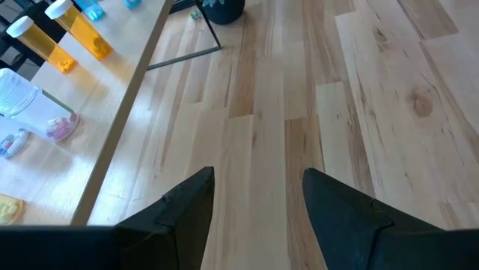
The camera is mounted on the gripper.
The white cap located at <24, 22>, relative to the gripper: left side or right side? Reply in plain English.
The side of the gripper that the white cap located at <24, 22> is on is the left.

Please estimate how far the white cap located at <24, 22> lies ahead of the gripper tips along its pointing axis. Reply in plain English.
The approach depth from the fingertips to the white cap located at <24, 22> is about 18.3 centimetres.

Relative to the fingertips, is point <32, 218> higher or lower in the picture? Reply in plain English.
In the picture, point <32, 218> appears lower than the fingertips.

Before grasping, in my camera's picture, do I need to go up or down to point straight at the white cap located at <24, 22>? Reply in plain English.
To line up on the white cap located at <24, 22>, the camera view shows the gripper should go up.

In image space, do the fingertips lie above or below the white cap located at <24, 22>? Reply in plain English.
The fingertips appear below the white cap located at <24, 22> in the 2D image.

